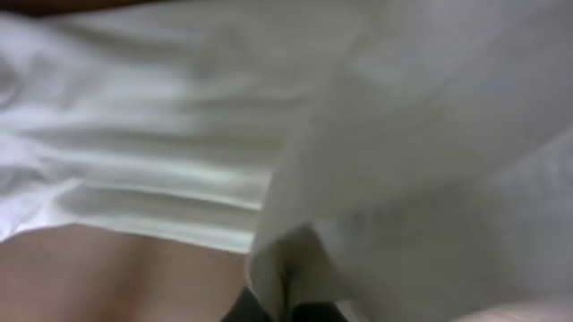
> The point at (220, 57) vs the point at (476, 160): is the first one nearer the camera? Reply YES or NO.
NO
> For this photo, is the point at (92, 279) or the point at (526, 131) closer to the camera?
The point at (526, 131) is nearer.
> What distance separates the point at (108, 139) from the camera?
Its depth is about 8.6 in.
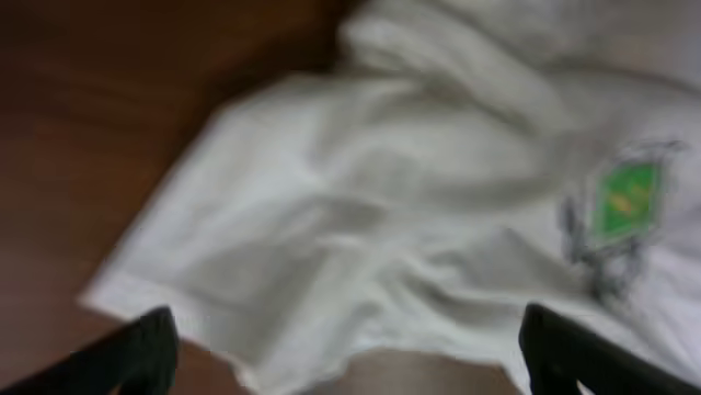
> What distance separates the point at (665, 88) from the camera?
Its depth is about 10.7 in.
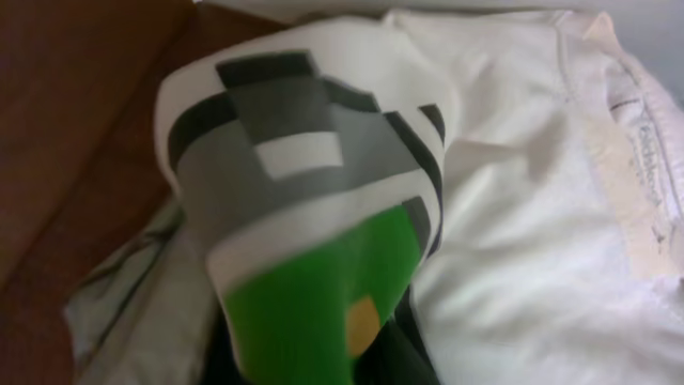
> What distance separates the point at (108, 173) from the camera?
Its depth is about 10.2 in.
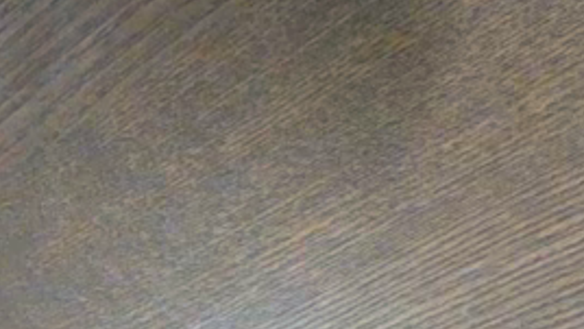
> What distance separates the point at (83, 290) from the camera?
Its depth is about 9.9 in.
